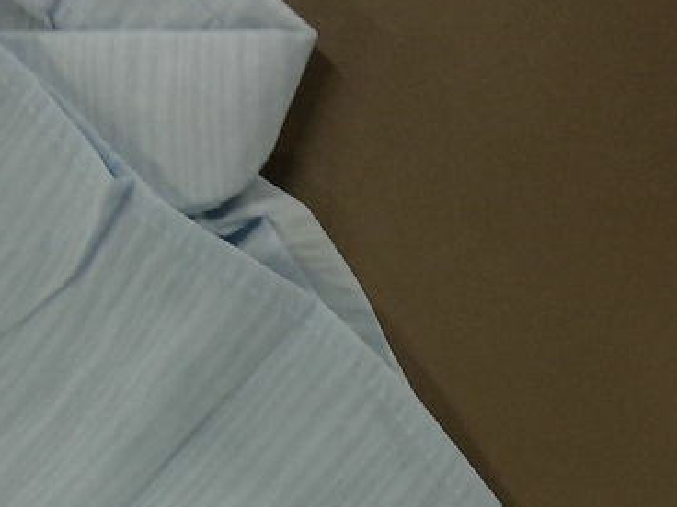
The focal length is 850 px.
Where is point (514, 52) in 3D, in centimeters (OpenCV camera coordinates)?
(4.0, -4.6, 20.4)

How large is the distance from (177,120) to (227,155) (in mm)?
16

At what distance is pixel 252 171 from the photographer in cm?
21.3

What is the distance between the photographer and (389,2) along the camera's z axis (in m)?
0.207

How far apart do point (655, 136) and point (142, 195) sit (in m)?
0.123

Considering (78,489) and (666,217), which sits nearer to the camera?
(666,217)

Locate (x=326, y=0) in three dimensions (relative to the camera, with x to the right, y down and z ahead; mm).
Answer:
(-3, -61, 209)

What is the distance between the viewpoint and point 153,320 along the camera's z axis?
0.715ft

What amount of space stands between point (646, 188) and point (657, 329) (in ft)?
0.107

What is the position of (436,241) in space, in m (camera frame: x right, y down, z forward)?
(0.023, -0.003, 0.209)

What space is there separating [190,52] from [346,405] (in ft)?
0.319

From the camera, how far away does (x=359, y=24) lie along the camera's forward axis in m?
0.208

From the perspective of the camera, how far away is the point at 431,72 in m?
0.207

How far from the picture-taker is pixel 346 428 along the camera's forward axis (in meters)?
0.214

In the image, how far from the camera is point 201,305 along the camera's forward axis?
21.6 cm

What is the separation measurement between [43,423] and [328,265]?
91 millimetres

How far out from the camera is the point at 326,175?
0.212 metres

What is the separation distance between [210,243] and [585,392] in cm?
9.7

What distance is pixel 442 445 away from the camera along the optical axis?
21.1cm
